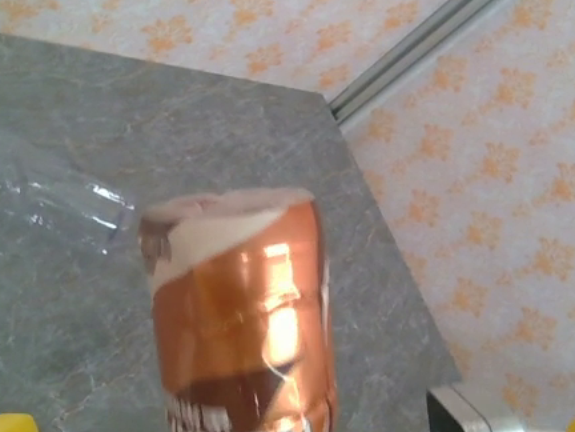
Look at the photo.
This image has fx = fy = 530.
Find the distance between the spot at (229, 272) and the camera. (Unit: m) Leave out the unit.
0.136

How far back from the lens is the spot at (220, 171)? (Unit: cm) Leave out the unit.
54.9

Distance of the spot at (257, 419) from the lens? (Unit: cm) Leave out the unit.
14.3

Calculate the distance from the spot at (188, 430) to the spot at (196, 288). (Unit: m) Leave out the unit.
0.046

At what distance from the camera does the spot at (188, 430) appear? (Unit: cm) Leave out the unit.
15.1

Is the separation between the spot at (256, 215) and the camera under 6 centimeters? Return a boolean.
false

